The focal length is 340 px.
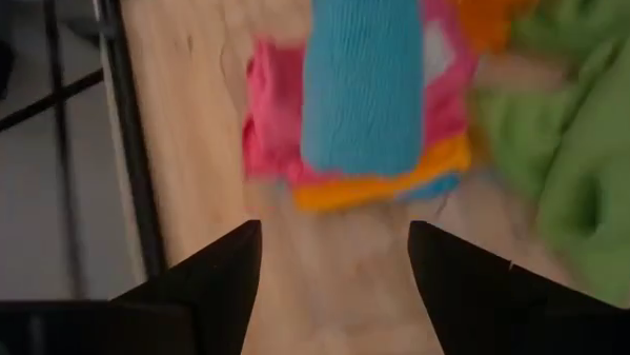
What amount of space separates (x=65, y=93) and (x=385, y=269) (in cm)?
165.9

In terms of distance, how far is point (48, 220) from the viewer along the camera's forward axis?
1.325 m

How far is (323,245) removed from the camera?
1.003 feet

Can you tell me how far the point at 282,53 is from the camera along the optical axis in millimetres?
248

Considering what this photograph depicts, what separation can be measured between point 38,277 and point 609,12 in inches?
67.07

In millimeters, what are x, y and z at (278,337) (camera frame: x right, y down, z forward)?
(-32, 140, 296)

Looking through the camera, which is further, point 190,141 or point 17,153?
point 17,153

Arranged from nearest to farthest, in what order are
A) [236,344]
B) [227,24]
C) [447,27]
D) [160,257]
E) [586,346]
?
[586,346] < [236,344] < [447,27] < [160,257] < [227,24]

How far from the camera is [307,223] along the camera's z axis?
31.5 cm

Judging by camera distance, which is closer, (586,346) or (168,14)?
(586,346)

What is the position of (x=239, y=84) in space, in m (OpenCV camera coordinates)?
(-0.082, -0.100, 0.369)

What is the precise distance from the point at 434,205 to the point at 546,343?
24.3cm

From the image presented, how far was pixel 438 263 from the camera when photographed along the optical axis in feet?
0.291

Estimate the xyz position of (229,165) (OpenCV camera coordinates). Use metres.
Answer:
(-0.087, -0.012, 0.349)

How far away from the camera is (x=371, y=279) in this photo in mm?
289

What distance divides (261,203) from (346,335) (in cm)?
14.1

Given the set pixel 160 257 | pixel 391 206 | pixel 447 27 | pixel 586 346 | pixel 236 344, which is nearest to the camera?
pixel 586 346

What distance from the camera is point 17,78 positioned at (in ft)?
4.925

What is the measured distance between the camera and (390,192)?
0.266 meters

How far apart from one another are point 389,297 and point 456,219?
85 millimetres

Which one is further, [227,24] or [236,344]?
[227,24]

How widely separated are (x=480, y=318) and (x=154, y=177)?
0.366m

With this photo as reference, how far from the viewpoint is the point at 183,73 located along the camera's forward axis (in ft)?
1.284
